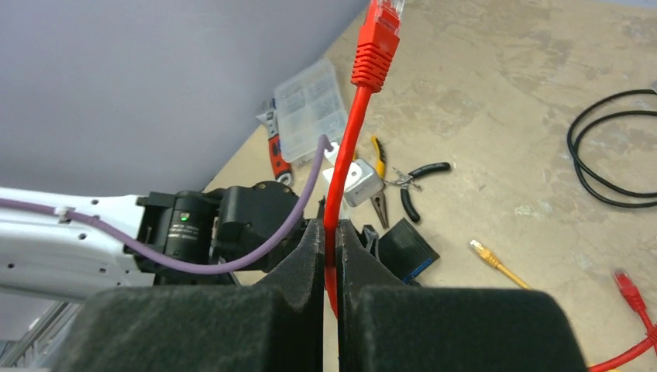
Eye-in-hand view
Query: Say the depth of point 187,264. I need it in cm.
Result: Roughly 28.0 centimetres from the viewpoint.
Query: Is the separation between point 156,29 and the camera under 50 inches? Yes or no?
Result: Yes
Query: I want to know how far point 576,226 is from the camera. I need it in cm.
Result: The camera is 38.6 centimetres from point 576,226.
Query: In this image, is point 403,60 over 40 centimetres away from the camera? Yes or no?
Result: Yes
